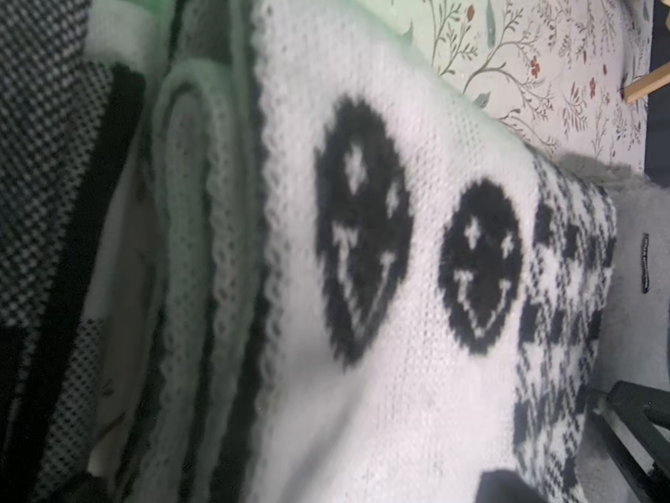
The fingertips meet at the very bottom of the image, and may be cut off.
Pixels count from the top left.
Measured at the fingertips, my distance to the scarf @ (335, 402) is 2.2 cm.
